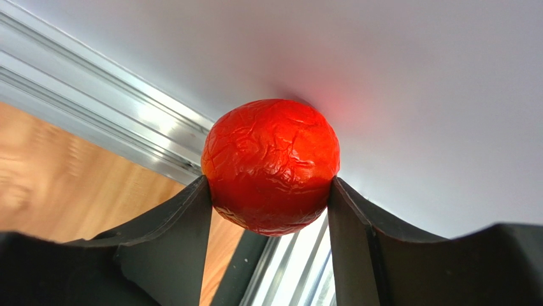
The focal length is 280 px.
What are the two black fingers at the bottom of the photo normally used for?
They are used for gripping and holding objects.
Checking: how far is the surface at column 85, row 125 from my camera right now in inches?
8.2
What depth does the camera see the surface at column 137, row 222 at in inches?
3.4
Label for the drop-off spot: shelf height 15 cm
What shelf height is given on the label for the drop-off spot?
The shelf height given is 15 cm.
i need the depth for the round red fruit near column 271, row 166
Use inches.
4.9
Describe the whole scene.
Two dark fingers reach in from the bottom corners and pinch a shiny, wrinkled red item between their tips. Behind it is a smooth, pale grey surface with a faint red reflection. Silvery metal strips and a wood-grained area are visible on the left and along the bottom.
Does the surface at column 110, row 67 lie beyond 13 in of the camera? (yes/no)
no
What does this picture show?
A wrinkled, round red object that looks like a tomato is held between two black gripper fingers above a pale surface and metal rails.
